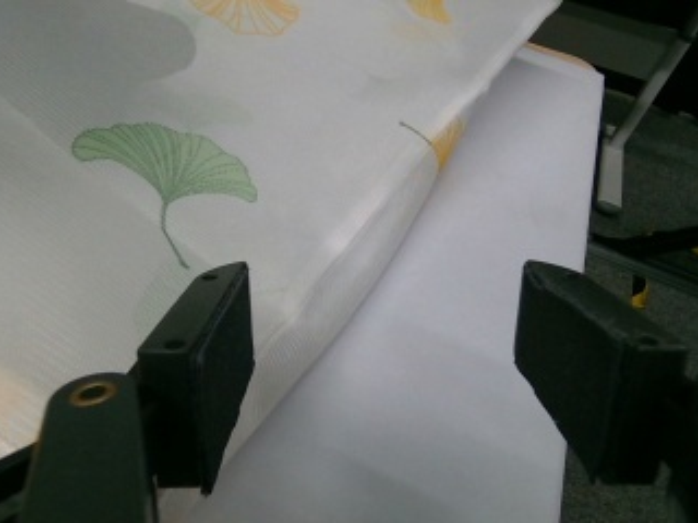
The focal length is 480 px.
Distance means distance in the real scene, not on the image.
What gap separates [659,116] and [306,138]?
88.25 inches

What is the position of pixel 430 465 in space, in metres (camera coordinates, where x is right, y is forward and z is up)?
(0.024, 0.138, -0.060)

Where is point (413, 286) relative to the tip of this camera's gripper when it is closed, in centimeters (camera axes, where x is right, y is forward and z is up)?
(1.7, 7.1, -0.3)

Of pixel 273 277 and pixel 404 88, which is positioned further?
pixel 404 88

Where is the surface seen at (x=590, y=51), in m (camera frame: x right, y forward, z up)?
(0.770, 1.514, 0.673)

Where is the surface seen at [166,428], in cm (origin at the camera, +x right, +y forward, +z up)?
(-2.7, 6.9, -2.4)

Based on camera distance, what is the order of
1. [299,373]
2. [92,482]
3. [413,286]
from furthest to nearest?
[413,286], [299,373], [92,482]

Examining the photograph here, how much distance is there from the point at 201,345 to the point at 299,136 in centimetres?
13.3

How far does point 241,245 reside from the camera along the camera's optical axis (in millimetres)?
162

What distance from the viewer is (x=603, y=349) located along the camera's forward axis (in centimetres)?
7.2

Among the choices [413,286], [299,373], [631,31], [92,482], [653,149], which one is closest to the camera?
[92,482]

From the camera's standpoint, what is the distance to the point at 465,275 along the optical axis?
0.193m

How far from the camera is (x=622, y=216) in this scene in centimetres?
140.1

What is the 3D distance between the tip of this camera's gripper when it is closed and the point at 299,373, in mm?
50

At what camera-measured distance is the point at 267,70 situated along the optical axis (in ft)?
0.626

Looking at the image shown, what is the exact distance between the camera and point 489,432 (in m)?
0.149

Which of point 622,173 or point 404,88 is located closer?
point 404,88

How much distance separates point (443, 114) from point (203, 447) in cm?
18.6

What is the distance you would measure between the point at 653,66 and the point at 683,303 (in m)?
0.779

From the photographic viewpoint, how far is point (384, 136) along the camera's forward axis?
0.660ft

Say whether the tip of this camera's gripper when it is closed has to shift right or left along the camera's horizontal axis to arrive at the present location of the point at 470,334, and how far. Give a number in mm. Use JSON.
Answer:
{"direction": "right", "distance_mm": 36}

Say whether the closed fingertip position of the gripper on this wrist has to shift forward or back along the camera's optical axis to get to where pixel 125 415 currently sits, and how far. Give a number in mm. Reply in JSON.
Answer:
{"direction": "back", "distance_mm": 53}

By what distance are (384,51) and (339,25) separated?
0.078ft

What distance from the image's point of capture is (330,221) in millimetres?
177

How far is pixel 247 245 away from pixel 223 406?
0.296ft

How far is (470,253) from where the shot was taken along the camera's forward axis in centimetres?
20.1

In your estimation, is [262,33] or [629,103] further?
[629,103]
